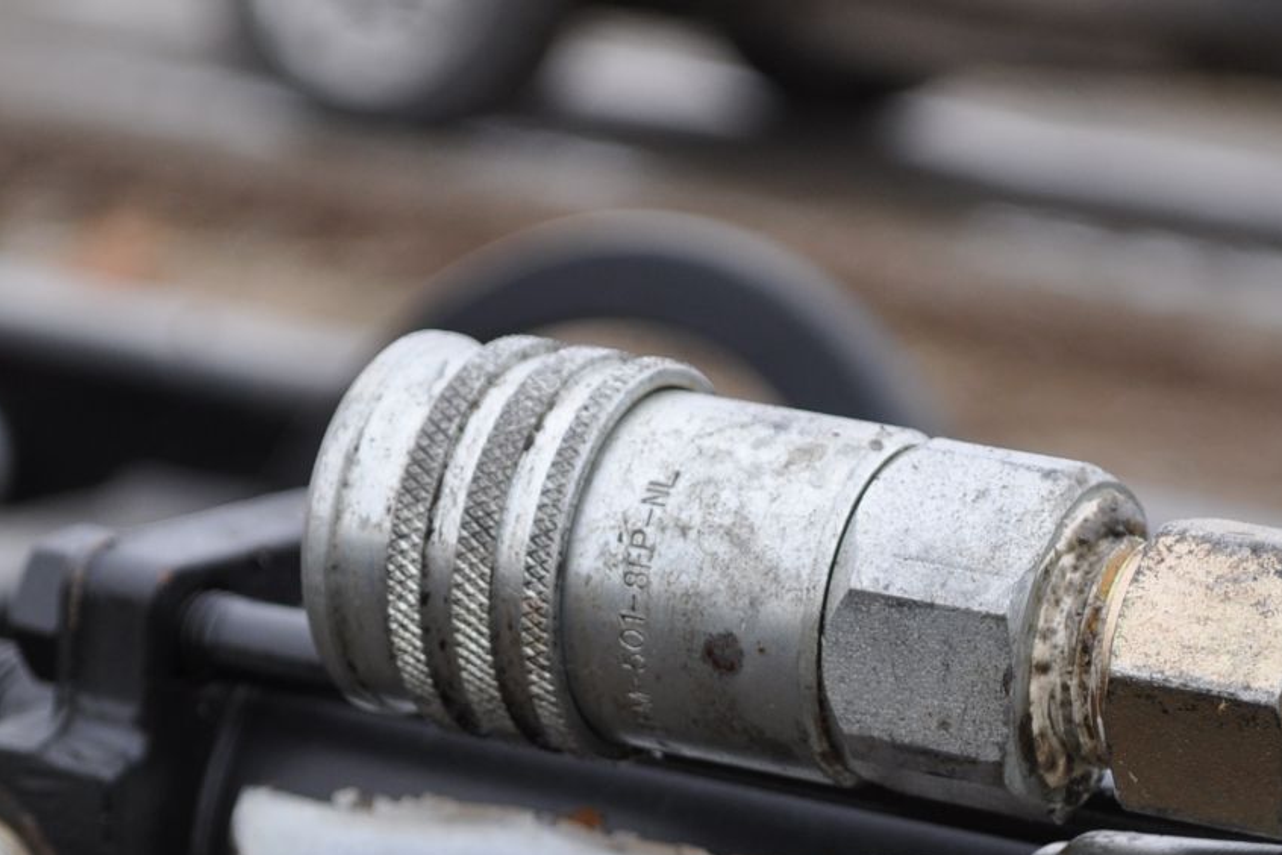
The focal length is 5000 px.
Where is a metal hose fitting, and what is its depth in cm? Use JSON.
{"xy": [702, 572], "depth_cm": 45.8}
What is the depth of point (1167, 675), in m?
0.443
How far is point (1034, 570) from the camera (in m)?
0.449
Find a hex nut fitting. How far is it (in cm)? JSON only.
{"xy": [963, 620], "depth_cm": 44.7}
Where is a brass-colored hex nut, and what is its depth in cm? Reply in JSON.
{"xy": [1256, 676], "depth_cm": 44.0}
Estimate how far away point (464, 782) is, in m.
0.518
